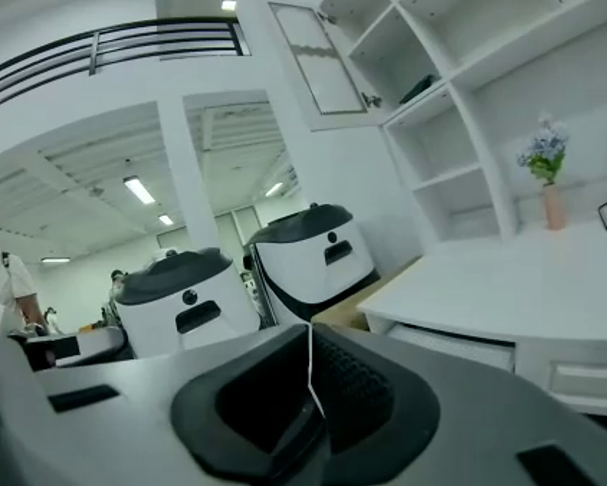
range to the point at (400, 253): 44.7 inches
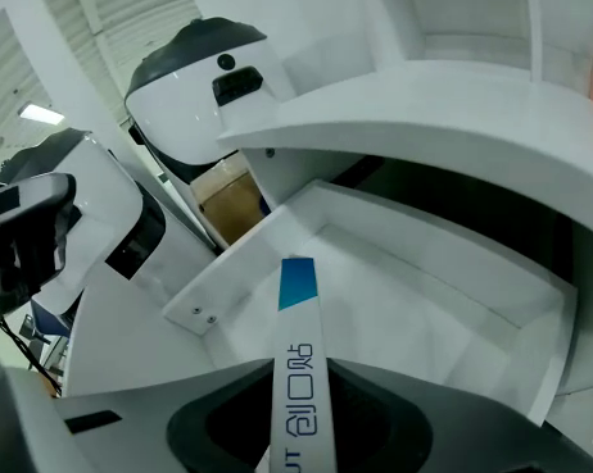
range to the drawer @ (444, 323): 6.5 inches
